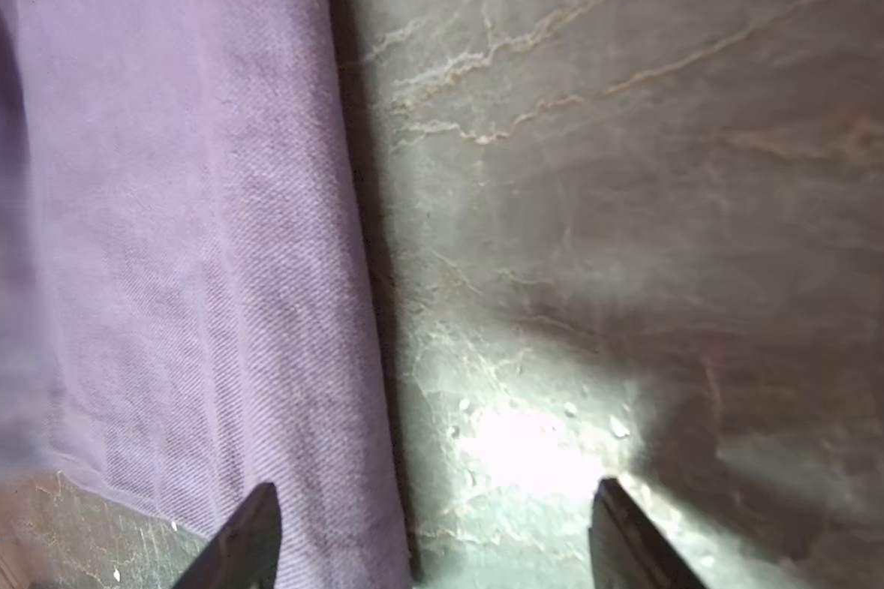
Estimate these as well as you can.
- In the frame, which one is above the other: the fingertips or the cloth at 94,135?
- the cloth at 94,135
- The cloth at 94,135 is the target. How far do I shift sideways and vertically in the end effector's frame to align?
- left by 12.7 centimeters, up by 3.3 centimeters
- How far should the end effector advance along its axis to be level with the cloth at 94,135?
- 12.1 centimeters
